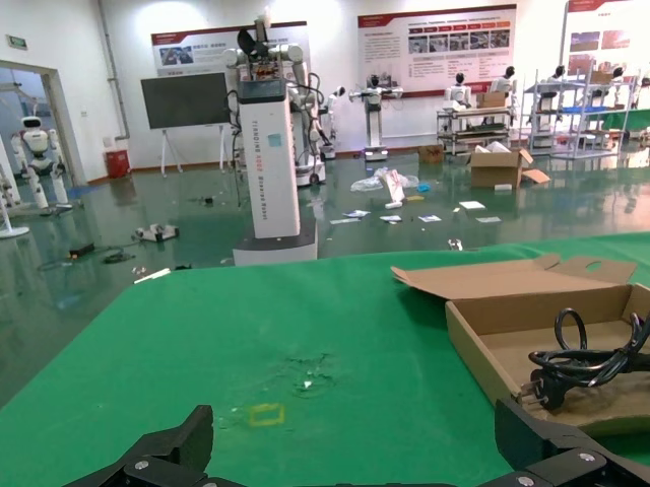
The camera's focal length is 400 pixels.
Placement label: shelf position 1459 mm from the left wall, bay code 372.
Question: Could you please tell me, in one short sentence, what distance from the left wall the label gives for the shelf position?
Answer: The label gives a distance of 1459 mm from the left wall.

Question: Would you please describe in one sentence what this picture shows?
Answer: The picture shows a robotics workspace with a green-covered table holding an open cardboard box with a black cable in it, while several robots, shelves and wall posters stand in the room behind.

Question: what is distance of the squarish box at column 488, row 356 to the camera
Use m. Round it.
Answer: 0.4

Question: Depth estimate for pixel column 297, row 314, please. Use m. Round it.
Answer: 0.6

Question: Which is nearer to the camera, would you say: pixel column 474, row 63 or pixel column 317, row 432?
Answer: pixel column 317, row 432

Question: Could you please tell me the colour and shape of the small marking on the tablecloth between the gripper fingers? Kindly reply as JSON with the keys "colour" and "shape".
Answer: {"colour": "yellow", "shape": "rectangle"}

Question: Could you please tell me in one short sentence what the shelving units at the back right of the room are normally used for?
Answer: They are normally used for storing and organising items.

